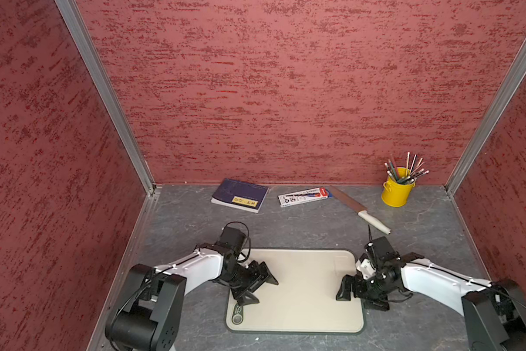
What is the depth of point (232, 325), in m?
0.881
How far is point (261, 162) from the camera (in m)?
1.182
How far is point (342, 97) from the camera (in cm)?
98.0
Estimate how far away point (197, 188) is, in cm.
122.9
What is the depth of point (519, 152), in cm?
91.8
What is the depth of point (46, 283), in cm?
73.4
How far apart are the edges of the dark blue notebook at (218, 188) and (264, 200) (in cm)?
18.7
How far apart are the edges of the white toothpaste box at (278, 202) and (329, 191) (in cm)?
20.5
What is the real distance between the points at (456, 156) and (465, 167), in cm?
5.6
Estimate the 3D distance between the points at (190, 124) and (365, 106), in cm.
57.7
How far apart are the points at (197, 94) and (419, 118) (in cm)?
72.3
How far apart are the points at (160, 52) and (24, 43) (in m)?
0.305
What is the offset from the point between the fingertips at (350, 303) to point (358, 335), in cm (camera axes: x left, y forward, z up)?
-1.5, -4.0, -7.7
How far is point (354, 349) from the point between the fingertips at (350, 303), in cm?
12.4
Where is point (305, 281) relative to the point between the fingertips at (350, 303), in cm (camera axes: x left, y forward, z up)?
12.6, 5.5, 5.0
